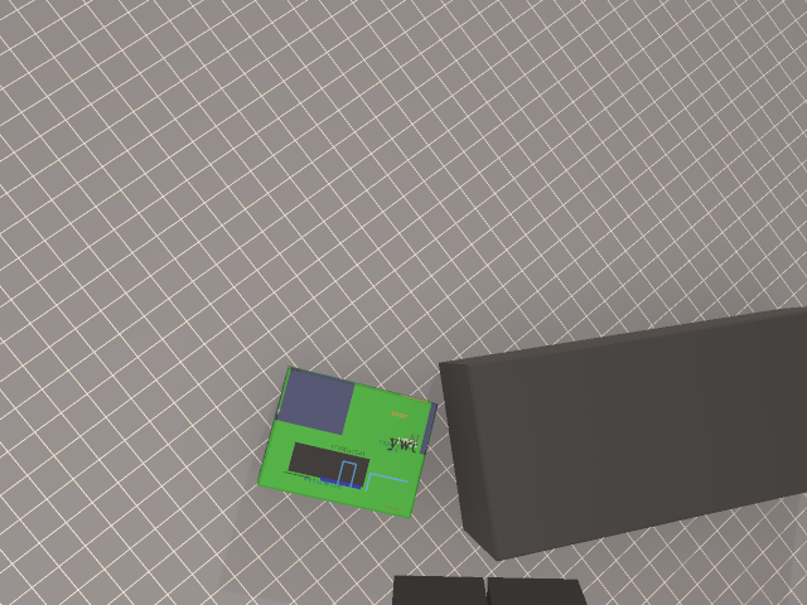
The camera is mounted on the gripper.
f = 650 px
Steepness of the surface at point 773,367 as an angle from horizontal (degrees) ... 0
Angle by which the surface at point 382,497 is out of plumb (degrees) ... 90
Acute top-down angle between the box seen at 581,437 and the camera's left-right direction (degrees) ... 8
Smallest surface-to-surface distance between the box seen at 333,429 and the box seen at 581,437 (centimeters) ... 0.7
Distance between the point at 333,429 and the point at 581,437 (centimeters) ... 8.3
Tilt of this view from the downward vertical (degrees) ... 12
